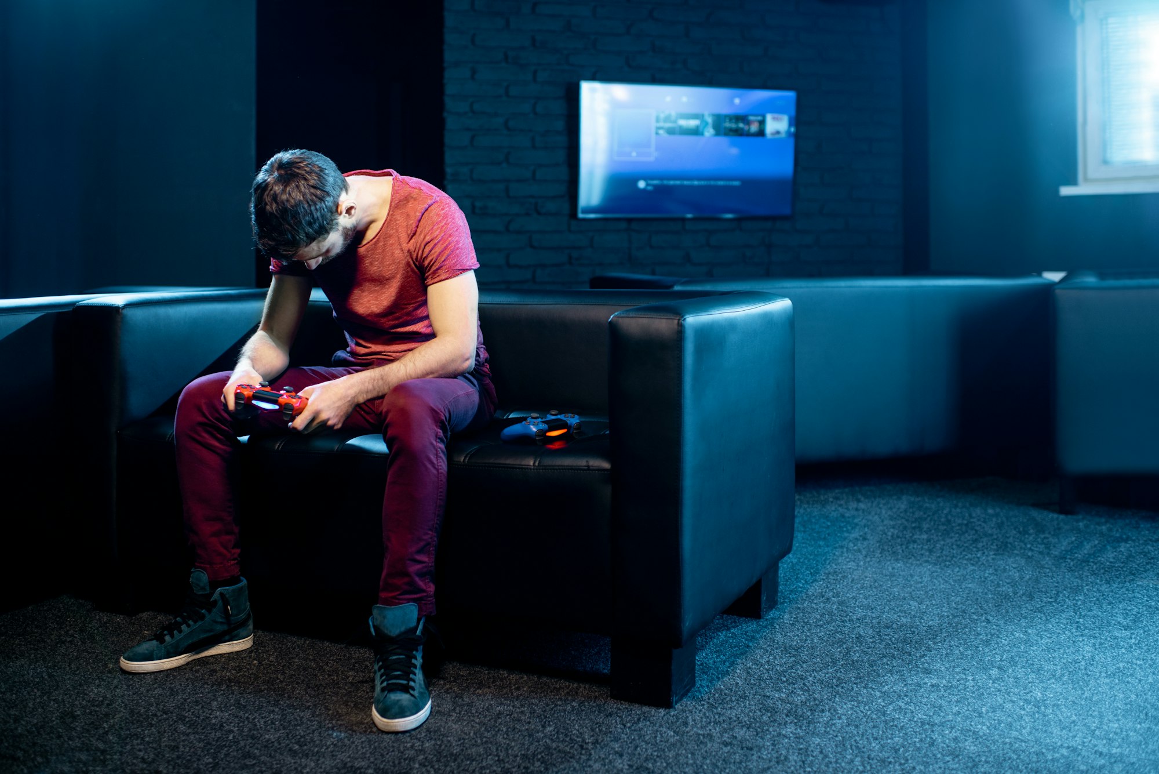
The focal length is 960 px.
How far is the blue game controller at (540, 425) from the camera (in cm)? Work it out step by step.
Edge pixels: (500, 432), (579, 424)
Physical span ~ 14.7 cm
Span in pixels = sqrt((579 - 500)**2 + (432 - 424)**2) = 79 px
Depth = focal length * physical span / span in pixels = 960 * 14.7 / 79 = 178.6 cm
